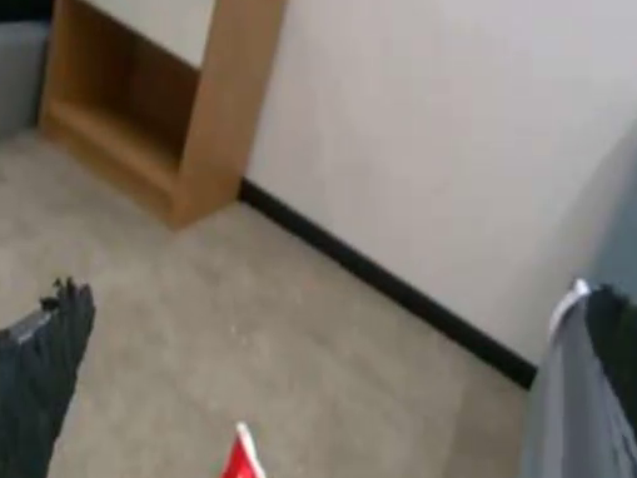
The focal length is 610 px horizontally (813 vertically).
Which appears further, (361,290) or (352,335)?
(361,290)

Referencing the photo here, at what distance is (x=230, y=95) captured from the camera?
1.421 meters

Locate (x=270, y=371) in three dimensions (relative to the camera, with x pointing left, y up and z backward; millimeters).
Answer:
(85, -179, -1089)

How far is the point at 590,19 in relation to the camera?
1.324m

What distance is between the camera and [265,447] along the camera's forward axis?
93.1 centimetres

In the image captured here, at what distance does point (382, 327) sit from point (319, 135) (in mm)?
403

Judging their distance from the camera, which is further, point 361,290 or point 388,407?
point 361,290

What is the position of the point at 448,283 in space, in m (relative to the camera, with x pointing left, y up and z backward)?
(-0.316, -0.083, -1.493)

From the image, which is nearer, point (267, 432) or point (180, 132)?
point (267, 432)

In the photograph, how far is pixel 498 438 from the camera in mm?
1241

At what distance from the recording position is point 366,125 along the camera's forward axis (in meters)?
1.516

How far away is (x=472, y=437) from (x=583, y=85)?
2.010 ft

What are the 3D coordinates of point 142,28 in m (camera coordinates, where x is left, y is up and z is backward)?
(0.370, 0.330, -1.295)

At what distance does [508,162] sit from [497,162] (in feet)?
0.080

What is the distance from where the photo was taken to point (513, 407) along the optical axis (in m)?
1.369

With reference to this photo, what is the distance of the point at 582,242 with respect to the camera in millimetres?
1381

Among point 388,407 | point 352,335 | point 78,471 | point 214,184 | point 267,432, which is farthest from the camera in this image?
point 214,184

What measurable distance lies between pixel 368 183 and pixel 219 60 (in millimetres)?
435

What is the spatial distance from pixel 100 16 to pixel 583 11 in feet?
3.573

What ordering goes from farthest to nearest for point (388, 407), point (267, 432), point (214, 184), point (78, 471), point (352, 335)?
point (214, 184) > point (352, 335) > point (388, 407) > point (267, 432) > point (78, 471)

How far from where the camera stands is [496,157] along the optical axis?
1421 millimetres

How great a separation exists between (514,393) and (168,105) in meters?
1.020

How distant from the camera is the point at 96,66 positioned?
151.8 centimetres
